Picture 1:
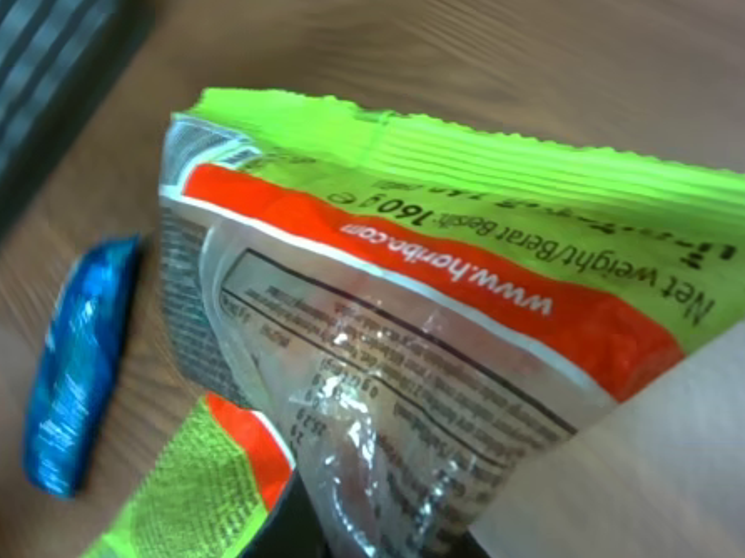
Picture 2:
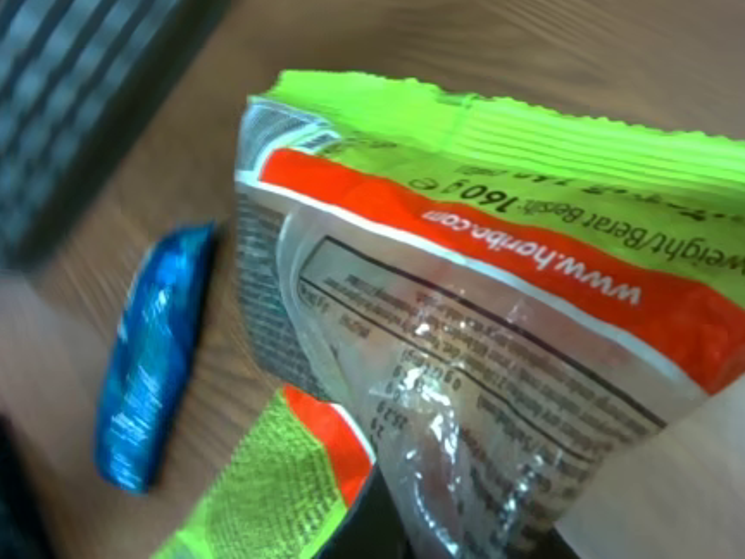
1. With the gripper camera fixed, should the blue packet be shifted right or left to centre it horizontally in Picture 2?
right
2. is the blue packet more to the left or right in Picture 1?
left
